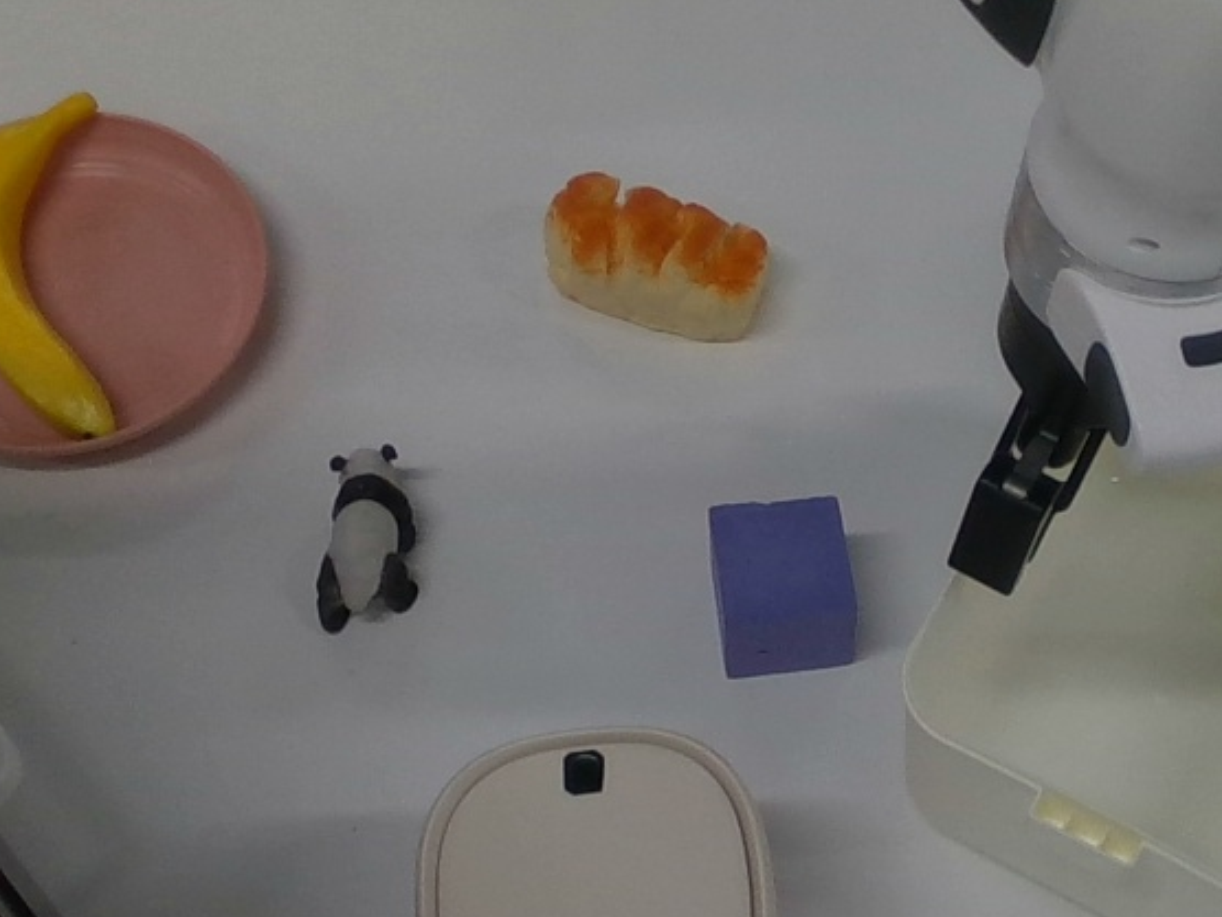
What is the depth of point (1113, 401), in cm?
61.0
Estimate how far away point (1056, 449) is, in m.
0.71
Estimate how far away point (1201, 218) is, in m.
0.57
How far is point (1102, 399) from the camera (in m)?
0.62
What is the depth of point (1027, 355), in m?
0.68
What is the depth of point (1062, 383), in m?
0.67
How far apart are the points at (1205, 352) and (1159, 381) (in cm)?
1.8
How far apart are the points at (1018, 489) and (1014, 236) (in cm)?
9.8
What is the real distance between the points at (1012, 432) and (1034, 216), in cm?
13.4
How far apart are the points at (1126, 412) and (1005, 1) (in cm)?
12.7
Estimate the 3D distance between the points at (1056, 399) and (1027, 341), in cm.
2.4
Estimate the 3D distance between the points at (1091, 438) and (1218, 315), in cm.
12.2
